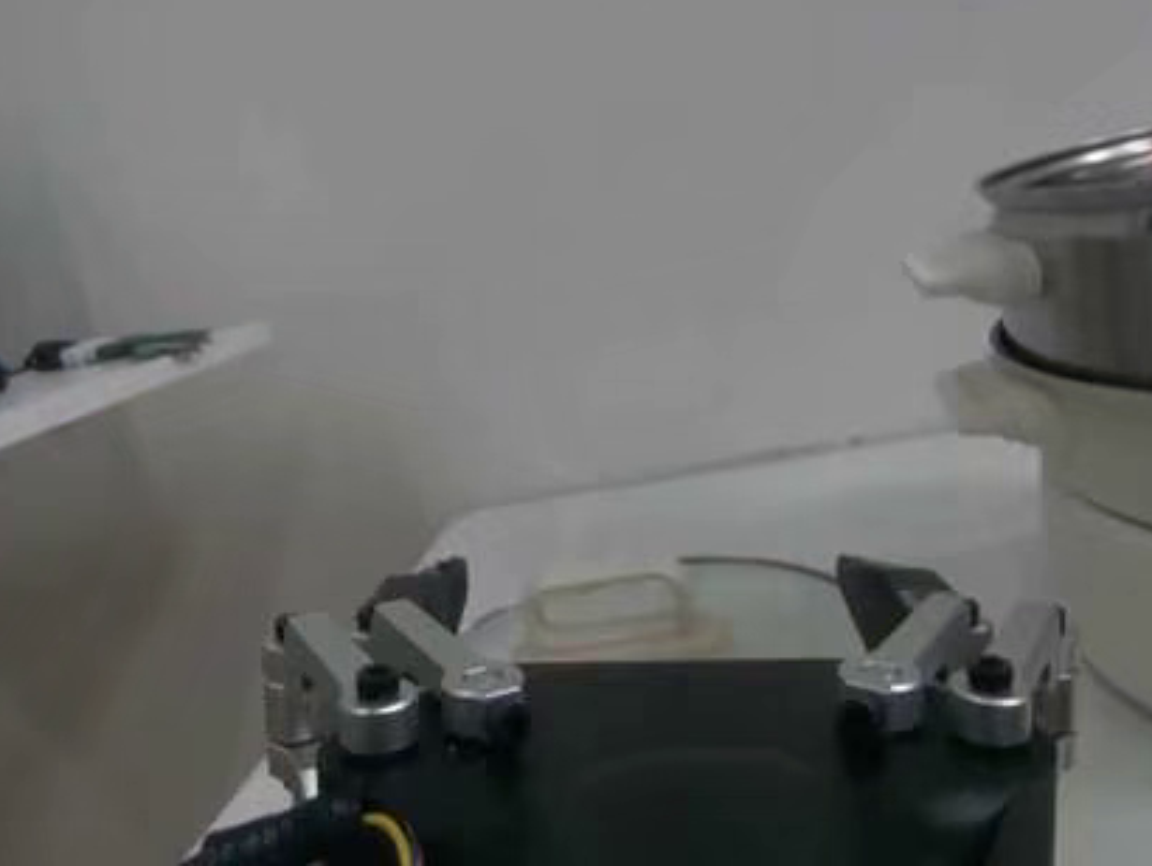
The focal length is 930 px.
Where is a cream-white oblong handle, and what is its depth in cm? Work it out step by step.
Position in the image: (982, 268)
Opposite edges: (906, 268), (1041, 268)
Apparent size = 1041 - 906 = 135 px
Real size ≈ 5.4 cm
Depth = focal length × real size / apparent size = 930 × 5.4 / 135 = 37.2 cm
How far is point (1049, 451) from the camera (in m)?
0.391
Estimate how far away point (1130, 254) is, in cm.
31.4
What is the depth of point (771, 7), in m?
0.713
